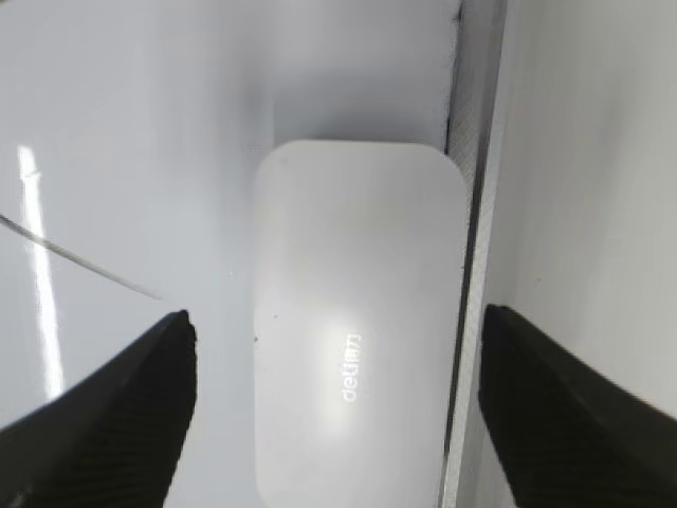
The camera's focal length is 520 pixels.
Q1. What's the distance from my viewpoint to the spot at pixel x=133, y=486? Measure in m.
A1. approx. 0.088 m

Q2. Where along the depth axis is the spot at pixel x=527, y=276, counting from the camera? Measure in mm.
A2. approx. 194 mm

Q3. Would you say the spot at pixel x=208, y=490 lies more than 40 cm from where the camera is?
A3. no

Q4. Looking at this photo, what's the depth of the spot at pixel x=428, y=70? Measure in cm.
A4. approx. 17.0 cm

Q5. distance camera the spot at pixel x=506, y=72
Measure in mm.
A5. approx. 174 mm

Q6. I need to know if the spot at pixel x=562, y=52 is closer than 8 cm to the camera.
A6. no

